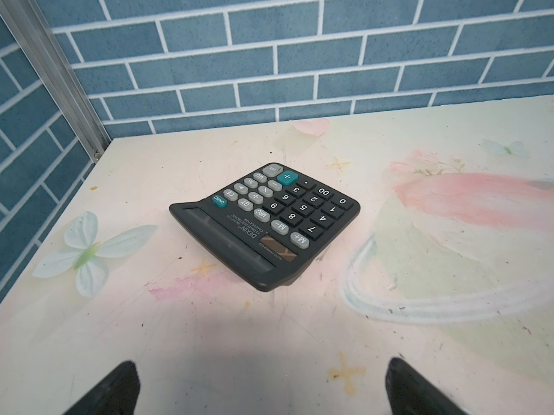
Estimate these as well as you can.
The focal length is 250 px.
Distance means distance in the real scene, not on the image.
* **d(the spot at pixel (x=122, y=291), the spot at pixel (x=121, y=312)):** 2 cm.
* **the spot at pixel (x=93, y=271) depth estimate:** 23 cm.
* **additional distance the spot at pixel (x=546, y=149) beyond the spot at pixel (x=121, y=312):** 12 cm.
